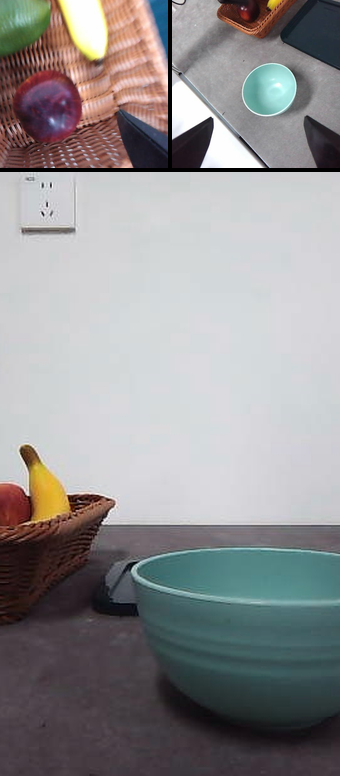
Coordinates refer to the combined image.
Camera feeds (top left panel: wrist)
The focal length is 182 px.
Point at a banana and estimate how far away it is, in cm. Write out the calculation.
Location: (82, 15)
Endpoints: (65, 21), (102, 8)
Apparent size = sqrt((102 - 65)^2 + (21 - 8)^2) = 39 px
Actual size ≈ 4.0 cm
Distance from the camera = focal length * actual size / apparent size = 182 * 4.0 / 39 = 18.7 cm
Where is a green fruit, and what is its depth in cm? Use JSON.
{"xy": [4, 21], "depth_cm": 15.6}
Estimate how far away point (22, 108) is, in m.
0.146
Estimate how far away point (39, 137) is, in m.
0.145
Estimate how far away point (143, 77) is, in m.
0.178
